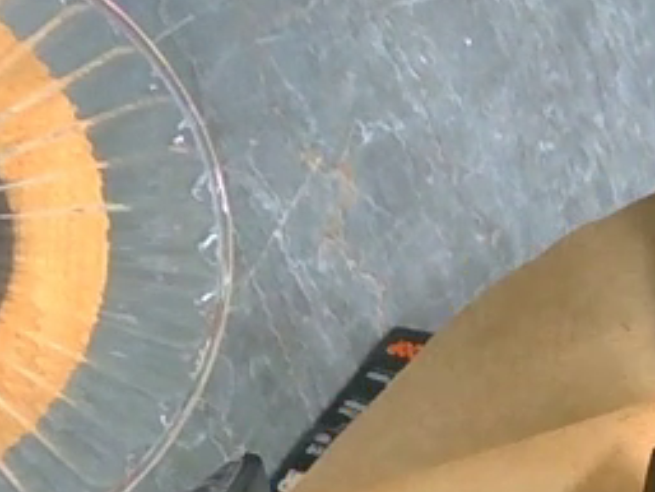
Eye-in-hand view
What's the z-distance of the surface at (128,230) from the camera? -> approximately 21.7 cm
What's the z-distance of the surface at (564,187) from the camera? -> approximately 52.8 cm
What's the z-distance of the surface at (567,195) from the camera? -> approximately 53.0 cm
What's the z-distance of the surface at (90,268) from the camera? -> approximately 22.3 cm
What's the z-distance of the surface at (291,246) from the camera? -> approximately 43.9 cm
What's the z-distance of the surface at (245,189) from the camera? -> approximately 42.6 cm
